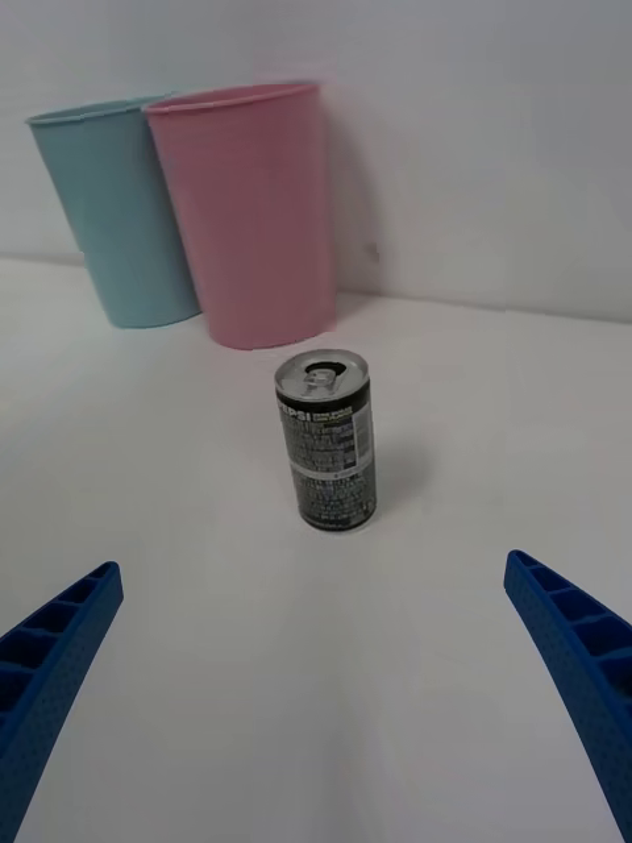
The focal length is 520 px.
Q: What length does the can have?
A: 11.2 cm
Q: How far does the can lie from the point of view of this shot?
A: 27.9 cm
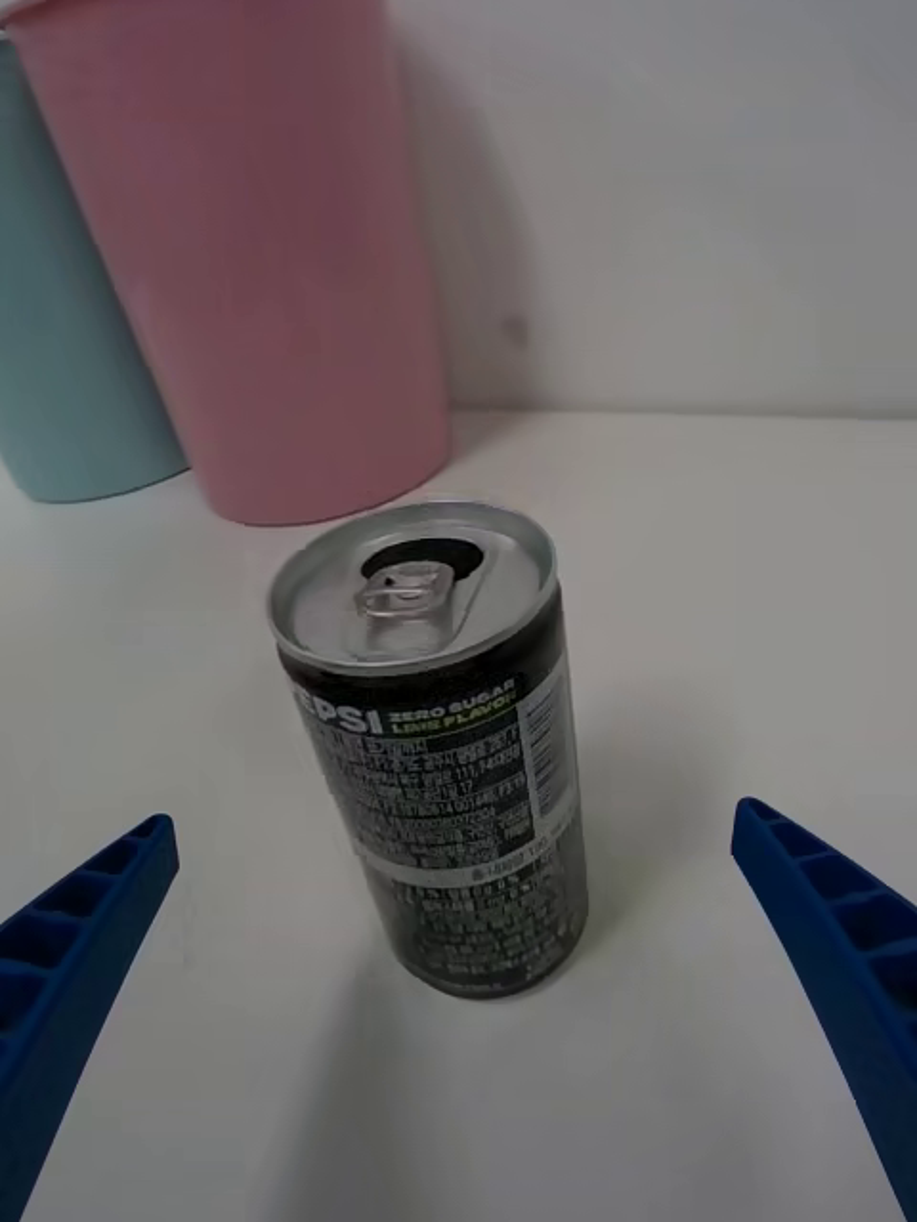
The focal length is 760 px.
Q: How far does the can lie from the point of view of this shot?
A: 12.4 cm
